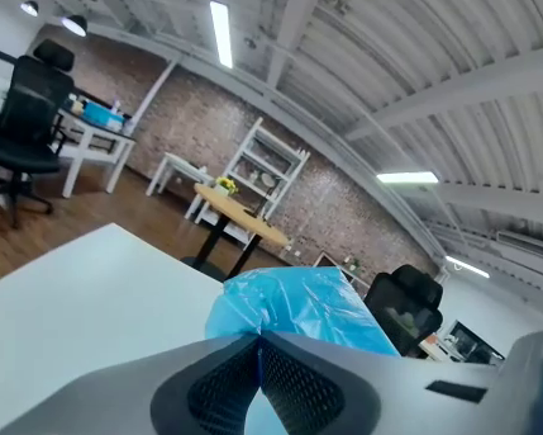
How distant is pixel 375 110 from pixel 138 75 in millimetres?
4403

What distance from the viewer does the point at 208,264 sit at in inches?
78.31

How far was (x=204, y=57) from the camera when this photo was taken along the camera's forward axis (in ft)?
9.536

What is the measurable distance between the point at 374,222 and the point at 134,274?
193.36 inches

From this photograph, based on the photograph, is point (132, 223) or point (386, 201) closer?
point (132, 223)

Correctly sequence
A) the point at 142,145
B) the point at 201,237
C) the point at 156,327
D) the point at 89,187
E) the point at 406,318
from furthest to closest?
the point at 142,145 → the point at 201,237 → the point at 89,187 → the point at 406,318 → the point at 156,327

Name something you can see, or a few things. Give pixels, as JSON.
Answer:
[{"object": "bag", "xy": [299, 305]}]

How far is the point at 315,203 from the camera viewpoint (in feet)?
13.125

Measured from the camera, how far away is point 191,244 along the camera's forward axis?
2.253 metres

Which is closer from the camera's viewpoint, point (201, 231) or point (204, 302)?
point (204, 302)

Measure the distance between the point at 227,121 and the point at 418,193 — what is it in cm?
412.5

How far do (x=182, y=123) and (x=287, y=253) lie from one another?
3.386 m

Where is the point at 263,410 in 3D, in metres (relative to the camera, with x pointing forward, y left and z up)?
(0.158, 0.004, -0.220)

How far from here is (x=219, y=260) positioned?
2338 millimetres

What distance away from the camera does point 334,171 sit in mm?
3979

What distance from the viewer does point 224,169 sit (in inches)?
140.33

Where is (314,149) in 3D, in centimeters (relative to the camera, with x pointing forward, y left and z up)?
(381.2, -88.6, 140.4)

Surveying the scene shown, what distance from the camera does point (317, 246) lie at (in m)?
4.171
